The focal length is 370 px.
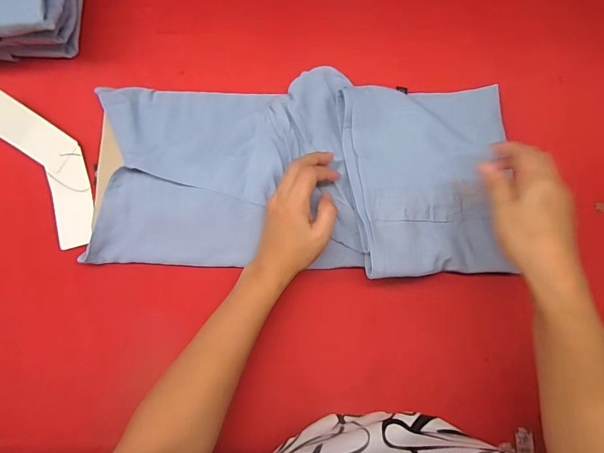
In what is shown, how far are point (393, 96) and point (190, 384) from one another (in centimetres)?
36.7

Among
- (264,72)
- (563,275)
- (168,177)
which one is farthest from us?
(264,72)

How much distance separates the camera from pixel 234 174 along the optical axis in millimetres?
430

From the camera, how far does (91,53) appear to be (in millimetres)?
474

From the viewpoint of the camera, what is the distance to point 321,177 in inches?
14.81

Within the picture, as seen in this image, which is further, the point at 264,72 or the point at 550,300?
the point at 264,72

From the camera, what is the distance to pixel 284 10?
49.5cm

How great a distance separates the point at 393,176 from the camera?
407 millimetres

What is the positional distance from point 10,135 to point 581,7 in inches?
28.96

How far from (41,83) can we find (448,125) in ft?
1.635

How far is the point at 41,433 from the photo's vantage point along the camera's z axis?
0.424m

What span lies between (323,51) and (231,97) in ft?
0.502

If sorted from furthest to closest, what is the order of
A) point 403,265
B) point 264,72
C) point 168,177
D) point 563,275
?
point 264,72 > point 168,177 > point 403,265 > point 563,275

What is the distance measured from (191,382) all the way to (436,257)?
276 millimetres

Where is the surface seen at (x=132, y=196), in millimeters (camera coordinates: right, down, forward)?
(-195, -35, 424)

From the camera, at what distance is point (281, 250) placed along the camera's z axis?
0.371 m

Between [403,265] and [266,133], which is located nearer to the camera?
[403,265]

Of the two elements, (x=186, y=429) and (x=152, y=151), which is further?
(x=152, y=151)

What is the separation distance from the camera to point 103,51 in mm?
475

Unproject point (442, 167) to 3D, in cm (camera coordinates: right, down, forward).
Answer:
(15.7, -6.6, 41.2)

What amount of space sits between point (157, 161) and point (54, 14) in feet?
0.619

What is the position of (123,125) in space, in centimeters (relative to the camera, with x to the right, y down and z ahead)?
(-21.4, -12.2, 44.2)

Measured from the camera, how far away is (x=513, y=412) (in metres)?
0.406
